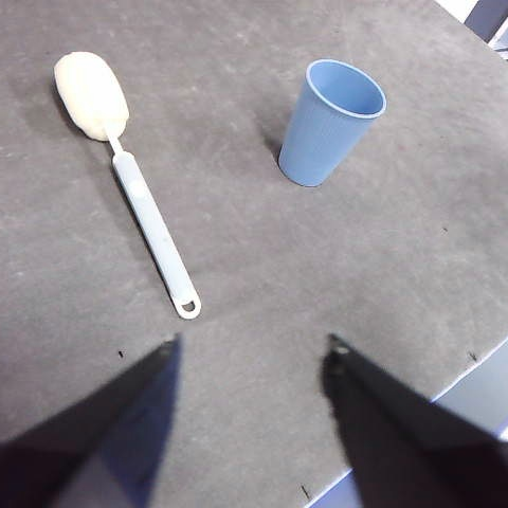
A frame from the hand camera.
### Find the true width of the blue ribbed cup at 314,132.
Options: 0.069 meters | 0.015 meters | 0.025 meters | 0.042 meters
0.069 meters

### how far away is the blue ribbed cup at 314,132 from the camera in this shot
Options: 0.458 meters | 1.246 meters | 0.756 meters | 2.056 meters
0.458 meters

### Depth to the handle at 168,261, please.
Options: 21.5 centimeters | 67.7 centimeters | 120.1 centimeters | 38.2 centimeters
38.2 centimeters

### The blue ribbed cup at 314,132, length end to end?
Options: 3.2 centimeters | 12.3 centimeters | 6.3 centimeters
12.3 centimeters

